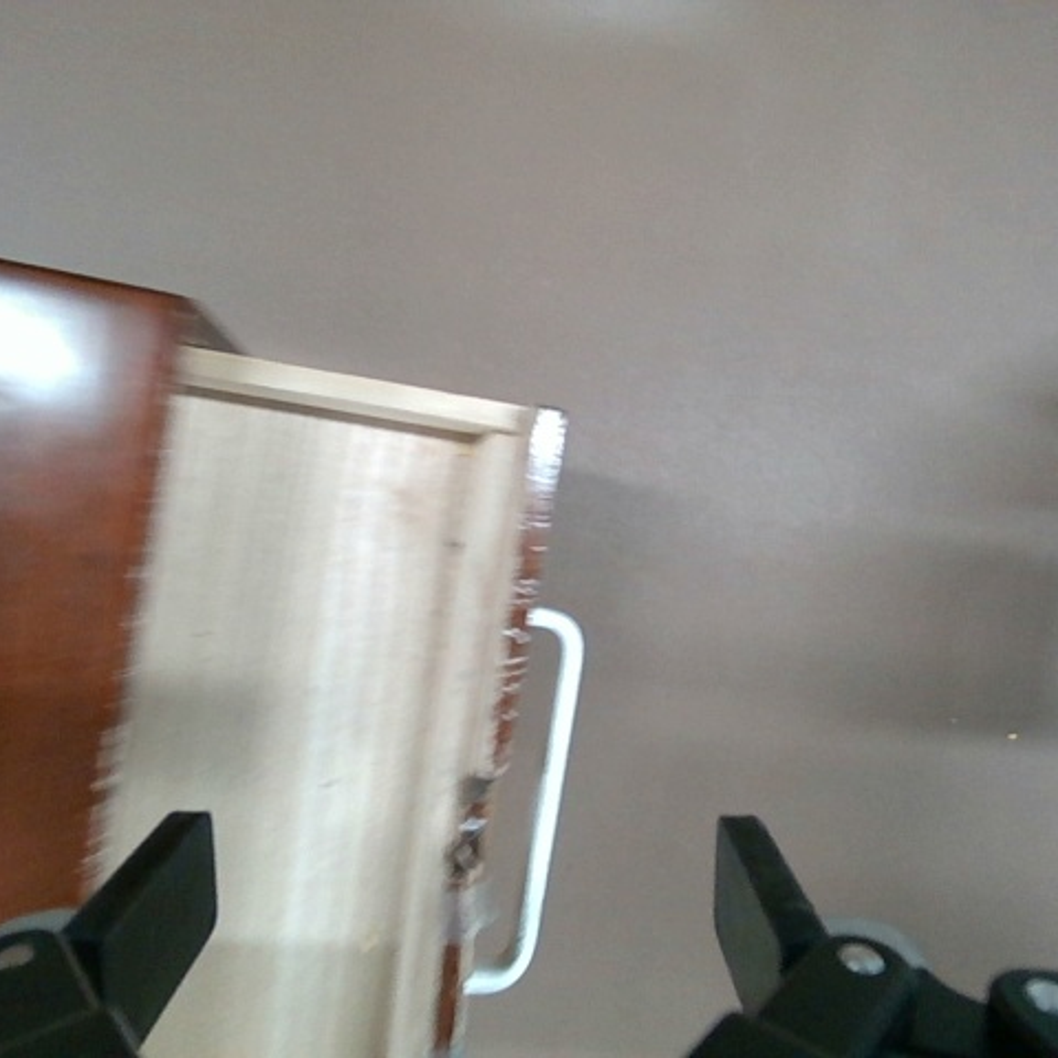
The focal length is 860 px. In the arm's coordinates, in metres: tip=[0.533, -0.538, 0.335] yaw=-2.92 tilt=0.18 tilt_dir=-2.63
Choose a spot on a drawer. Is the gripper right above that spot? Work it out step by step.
Drawer: at (325, 682)
Where the gripper would land: (414, 668)
Error right in the picture ≈ -0.037 m
Error up in the picture ≈ -0.005 m
Picture right, in the arm's axes = (cos(yaw), sin(yaw)) = (cos(-2.92), sin(-2.92)) = (-0.976, -0.220)
Picture up, in the arm's axes = (-sin(yaw), cos(yaw)) = (0.220, -0.976)
Move = error right * picture right + error up * picture up = -0.037 * (-0.976, -0.220) + (-0.005) * (0.220, -0.976) = (0.035, 0.013) m
Goal = tip + move = (0.533, -0.538) + (0.035, 0.013) = (0.568, -0.525) m
Distance to move = sqrt(0.035^2 + 0.013^2) = 0.037 m
Lined up (within 0.02 m)? 0.037 >= 0.02, so no
